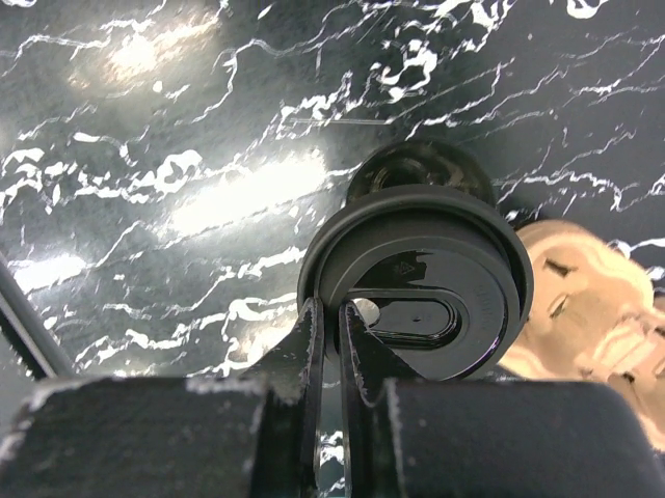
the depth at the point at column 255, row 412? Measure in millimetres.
43 millimetres
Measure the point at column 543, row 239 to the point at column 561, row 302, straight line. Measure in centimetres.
8 centimetres
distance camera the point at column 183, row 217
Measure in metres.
0.33 metres
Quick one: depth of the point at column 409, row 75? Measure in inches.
11 inches
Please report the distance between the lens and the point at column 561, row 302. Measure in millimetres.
313 millimetres
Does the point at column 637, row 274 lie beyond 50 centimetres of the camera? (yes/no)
no
